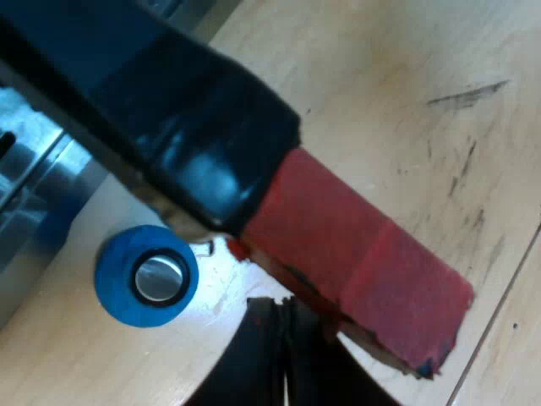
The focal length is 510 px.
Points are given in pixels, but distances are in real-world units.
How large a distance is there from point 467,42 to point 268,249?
1.071 feet

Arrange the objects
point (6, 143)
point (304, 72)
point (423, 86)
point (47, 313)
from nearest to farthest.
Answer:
point (6, 143) → point (47, 313) → point (304, 72) → point (423, 86)

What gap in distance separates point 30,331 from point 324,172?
21.0 centimetres

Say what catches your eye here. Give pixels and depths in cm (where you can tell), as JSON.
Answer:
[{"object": "blue tamper", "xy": [145, 275]}, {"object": "wooden table", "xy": [406, 101], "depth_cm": 33.5}, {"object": "handle", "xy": [169, 127], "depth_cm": 8.4}]

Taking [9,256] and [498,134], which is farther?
[498,134]

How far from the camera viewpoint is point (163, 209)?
9.0cm

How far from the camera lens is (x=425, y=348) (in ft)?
0.307

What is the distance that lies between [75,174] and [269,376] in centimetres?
16.4

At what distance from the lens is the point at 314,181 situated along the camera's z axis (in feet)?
0.299

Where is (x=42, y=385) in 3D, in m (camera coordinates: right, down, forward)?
(-0.112, 0.081, 0.247)

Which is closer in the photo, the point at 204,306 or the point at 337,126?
the point at 204,306

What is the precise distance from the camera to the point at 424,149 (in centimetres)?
33.5

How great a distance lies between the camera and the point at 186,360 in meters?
0.270

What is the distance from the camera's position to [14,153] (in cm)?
20.4

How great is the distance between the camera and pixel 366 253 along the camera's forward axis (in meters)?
0.093

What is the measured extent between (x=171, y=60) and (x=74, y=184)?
15.0 centimetres

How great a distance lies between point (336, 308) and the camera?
0.091m

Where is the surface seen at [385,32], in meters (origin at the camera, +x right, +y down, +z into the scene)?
(0.071, -0.120, 0.336)
